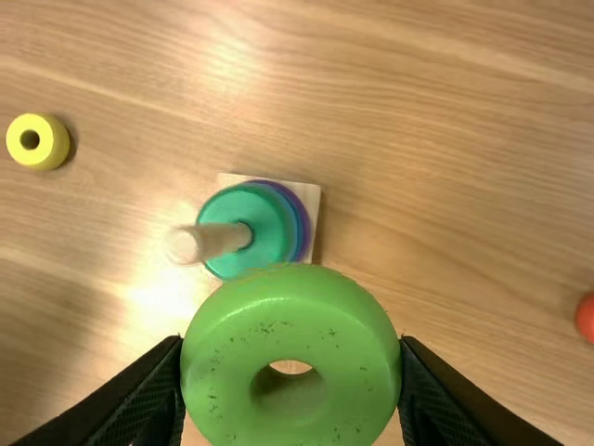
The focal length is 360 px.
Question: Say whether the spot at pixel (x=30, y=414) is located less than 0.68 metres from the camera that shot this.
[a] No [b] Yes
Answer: b

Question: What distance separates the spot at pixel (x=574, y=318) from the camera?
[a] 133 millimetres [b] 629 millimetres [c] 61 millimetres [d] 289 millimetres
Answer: d

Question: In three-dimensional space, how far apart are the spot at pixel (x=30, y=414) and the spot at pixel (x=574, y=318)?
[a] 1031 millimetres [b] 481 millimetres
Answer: b

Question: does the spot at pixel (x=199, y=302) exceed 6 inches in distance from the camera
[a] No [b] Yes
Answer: b

